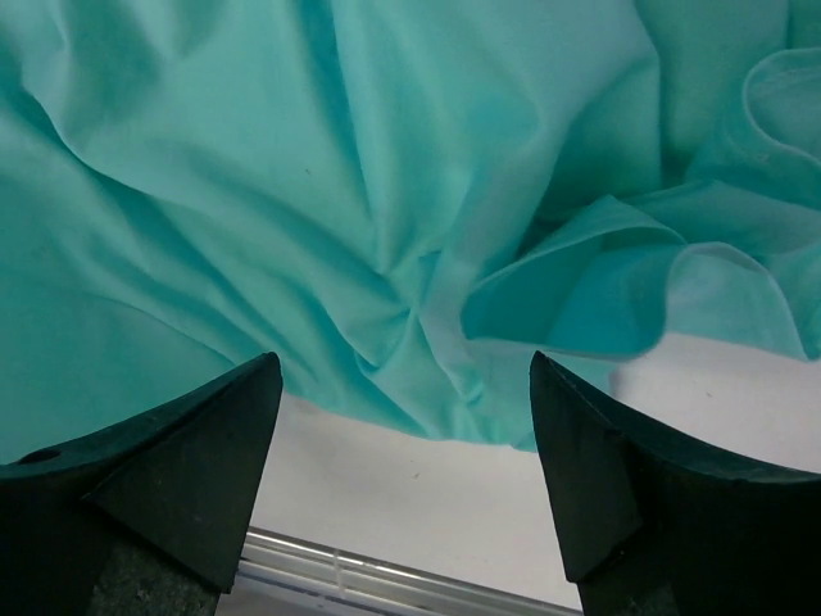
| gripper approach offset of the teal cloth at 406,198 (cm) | 10.0 |
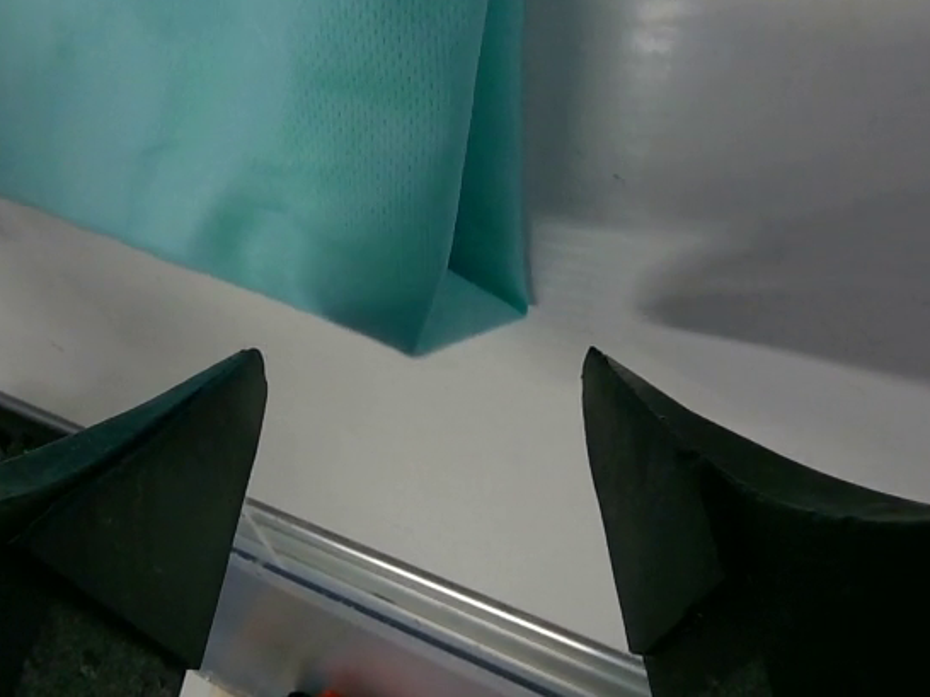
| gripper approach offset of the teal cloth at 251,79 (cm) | 3.4 |
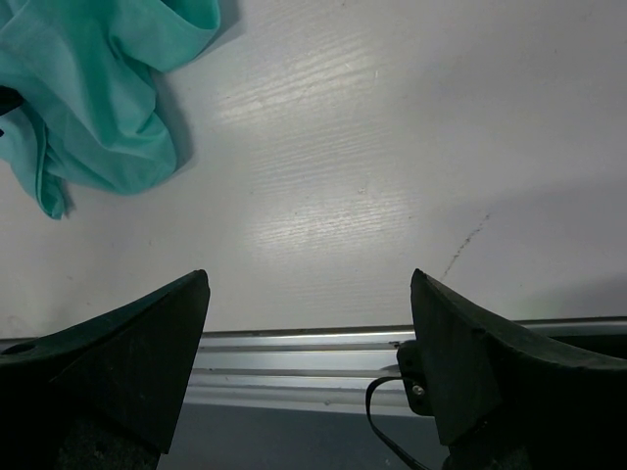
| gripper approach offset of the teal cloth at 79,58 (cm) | 19.6 |
